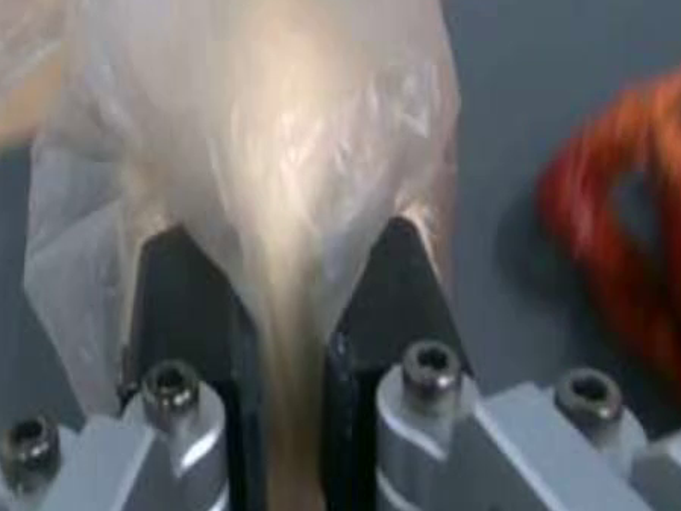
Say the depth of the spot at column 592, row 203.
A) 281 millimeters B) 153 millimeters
B
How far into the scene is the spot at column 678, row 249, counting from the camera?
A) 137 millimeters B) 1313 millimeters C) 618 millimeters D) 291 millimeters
A
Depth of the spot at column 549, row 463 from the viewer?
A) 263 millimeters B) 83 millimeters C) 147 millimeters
B
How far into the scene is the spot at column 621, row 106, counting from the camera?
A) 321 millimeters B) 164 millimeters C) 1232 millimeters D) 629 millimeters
B
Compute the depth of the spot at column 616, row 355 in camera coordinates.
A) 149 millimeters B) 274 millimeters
A
